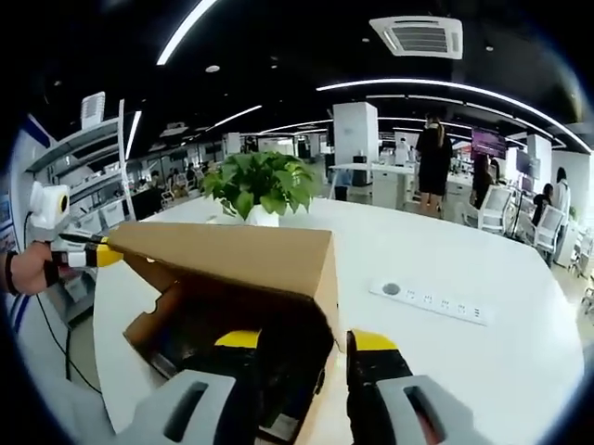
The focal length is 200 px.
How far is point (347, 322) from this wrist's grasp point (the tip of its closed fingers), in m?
0.224

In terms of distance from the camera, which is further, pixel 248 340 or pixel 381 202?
pixel 381 202

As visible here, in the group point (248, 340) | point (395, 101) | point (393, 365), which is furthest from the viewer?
point (395, 101)

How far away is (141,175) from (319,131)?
5.683 m

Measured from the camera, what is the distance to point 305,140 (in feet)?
18.125

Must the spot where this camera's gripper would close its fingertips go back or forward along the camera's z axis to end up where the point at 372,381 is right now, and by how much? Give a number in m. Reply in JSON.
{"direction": "back", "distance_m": 0.071}

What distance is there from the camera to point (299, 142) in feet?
18.240

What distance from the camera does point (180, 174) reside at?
16.424ft

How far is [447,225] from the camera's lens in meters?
0.683

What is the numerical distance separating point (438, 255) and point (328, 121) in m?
5.908

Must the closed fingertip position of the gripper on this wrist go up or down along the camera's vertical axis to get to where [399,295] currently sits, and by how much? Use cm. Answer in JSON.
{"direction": "down", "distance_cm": 6.5}

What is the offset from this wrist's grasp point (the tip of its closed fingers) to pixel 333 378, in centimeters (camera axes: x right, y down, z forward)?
(3.0, 14.3, 9.4)

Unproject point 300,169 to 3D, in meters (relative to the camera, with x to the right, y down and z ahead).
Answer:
(-0.013, -0.214, 0.581)

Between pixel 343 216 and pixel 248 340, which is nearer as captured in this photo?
pixel 248 340

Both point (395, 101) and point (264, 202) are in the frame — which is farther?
point (395, 101)

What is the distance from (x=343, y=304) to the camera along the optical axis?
36.1cm

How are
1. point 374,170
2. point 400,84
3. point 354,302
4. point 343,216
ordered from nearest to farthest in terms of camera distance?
point 354,302
point 343,216
point 374,170
point 400,84

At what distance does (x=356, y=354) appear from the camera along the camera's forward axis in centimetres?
7.7

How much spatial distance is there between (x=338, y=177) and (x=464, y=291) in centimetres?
419.9

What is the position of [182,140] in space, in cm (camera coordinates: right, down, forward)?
(-388.5, -311.5, 477.3)

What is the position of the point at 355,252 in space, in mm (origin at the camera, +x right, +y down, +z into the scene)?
(146, 41, 543)

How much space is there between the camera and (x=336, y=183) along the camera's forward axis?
422.7cm

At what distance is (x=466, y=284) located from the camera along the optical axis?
35.4cm

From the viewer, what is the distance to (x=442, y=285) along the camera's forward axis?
14.54 inches

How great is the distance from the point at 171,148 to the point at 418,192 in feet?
21.484

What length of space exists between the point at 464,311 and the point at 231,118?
6.386 m

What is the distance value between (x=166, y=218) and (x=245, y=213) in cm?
94.7
